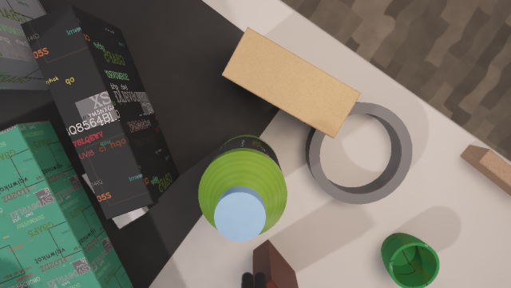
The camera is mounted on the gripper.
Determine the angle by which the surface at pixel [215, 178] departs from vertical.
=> About 33 deg
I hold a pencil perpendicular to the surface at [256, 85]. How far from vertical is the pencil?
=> About 0 deg
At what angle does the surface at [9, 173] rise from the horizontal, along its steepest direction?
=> About 0 deg
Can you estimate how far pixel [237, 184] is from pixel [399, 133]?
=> About 17.8 cm
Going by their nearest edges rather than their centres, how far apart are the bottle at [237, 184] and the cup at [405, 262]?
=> About 12.6 cm
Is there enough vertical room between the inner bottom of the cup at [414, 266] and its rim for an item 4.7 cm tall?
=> No
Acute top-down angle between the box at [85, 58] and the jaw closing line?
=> About 70 deg
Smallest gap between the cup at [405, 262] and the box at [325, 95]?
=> About 13.5 cm
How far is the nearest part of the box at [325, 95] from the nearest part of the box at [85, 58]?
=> About 8.2 cm
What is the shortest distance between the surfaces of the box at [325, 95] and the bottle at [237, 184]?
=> About 3.4 cm
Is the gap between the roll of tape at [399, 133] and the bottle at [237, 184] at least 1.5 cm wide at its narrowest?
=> Yes
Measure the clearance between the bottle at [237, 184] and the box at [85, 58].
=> About 3.6 cm
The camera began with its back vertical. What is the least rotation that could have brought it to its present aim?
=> About 82 deg
